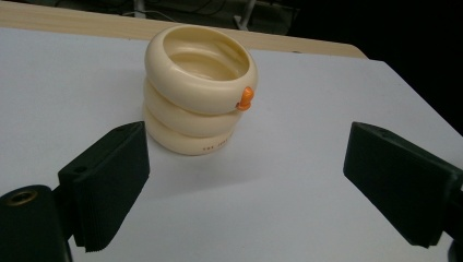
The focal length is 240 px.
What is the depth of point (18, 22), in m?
0.318
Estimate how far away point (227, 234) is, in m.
0.217
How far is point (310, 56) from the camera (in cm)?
48.4
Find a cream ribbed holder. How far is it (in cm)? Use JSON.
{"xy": [199, 88], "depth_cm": 18.4}
